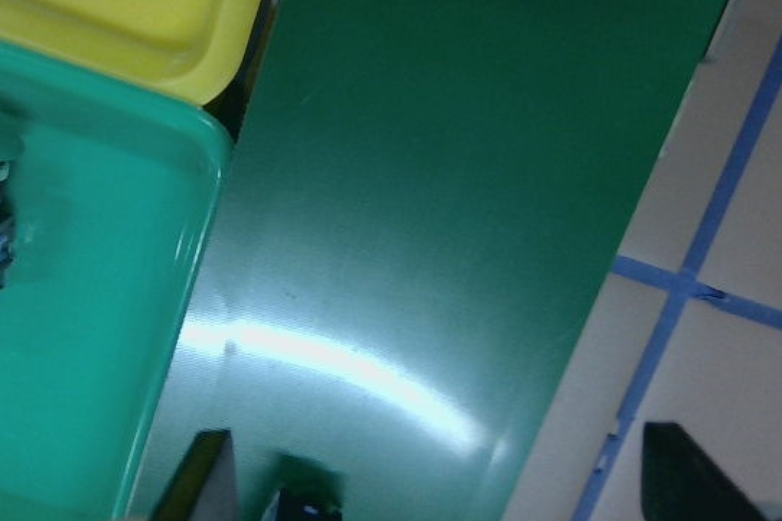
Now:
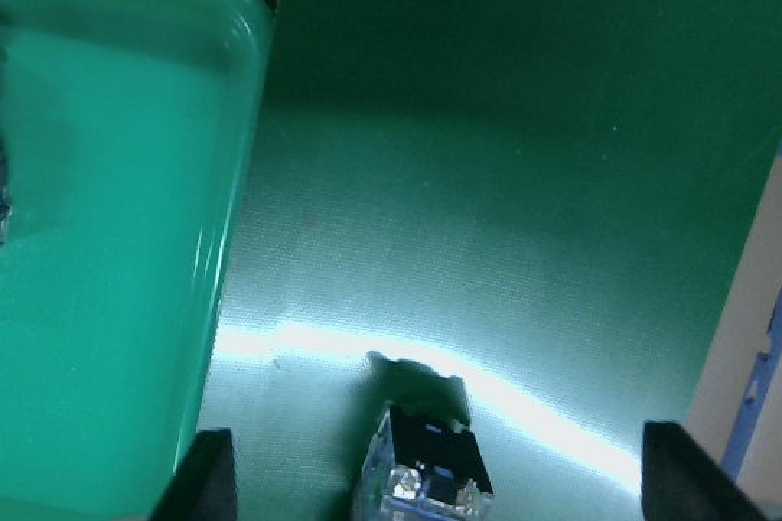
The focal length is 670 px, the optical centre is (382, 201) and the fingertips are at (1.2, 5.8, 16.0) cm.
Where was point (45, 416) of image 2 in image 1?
[25, 426]
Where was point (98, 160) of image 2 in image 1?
[88, 230]
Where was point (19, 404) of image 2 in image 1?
[5, 414]
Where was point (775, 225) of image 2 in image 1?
[628, 335]
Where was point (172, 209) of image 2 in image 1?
[143, 274]
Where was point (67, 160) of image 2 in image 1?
[62, 227]
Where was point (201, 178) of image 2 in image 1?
[168, 252]
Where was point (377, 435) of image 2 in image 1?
[269, 508]
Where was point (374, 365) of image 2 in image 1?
[270, 459]
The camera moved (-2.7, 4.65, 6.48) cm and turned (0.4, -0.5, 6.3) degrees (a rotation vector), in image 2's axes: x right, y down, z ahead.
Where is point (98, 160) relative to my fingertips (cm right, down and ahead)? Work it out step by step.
Match in image 1: (88, 230)
Lens distortion: small
Corrected for the turn = (88, 230) rotated by (-0.4, 0.5, -6.3) degrees = (100, 266)
Shift in y = 266 - 160 = 106 px
Pixels from centre = 266 - 201 = 65 px
Depth = (focal length * move down - pixels from centre * move ahead) / shift = (670 * 4.65 - 65 * 6.48) / 106 = (3115.5 - 421.2) / 106 = 2694.3 / 106 = 25.4 cm
Right of the camera = (x - centre x) * depth / focal length = (98 - 382) * 25.4 / 670 = -10.8 cm
Down from the camera = (y - centre y) * depth / focal length = (160 - 201) * 25.4 / 670 = -1.6 cm
From the fingertips = (right, down, depth) - fingertips = (-10.8, -1.6, 25.4) - (1.2, 5.8, 16.0) = (-12.0, -7.4, 9.4) cm
Between the fingers? no
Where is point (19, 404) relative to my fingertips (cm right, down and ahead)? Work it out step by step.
Match in image 1: (5, 414)
Lens distortion: small
Corrected for the turn = (5, 414) rotated by (-0.4, 0.5, -6.3) degrees = (38, 458)
Shift in y = 458 - 404 = 54 px
Pixels from centre = 458 - 201 = 257 px
Depth = (focal length * move down - pixels from centre * move ahead) / shift = (670 * 4.65 - 257 * 6.48) / 54 = (3115.5 - 1665.36) / 54 = 1450.14 / 54 = 26.9 cm
Right of the camera = (x - centre x) * depth / focal length = (19 - 382) * 26.9 / 670 = -14.6 cm
Down from the camera = (y - centre y) * depth / focal length = (404 - 201) * 26.9 / 670 = 8.2 cm
From the fingertips = (right, down, depth) - fingertips = (-14.6, 8.2, 26.9) - (1.2, 5.8, 16.0) = (-15.8, 2.4, 10.9) cm
Between the fingers? no
